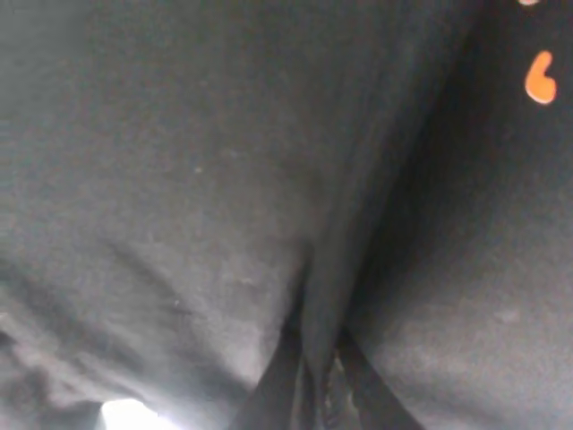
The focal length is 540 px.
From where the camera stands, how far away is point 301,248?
0.383 ft

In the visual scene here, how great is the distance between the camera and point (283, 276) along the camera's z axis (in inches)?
4.75

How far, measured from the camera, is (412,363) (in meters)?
0.117

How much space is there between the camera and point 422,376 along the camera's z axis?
0.391 ft

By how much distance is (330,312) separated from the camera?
11.2 cm

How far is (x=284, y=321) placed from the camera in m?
0.125

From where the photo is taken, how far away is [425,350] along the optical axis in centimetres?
11.5

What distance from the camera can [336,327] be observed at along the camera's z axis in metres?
0.112

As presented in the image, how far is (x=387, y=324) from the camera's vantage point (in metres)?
0.112
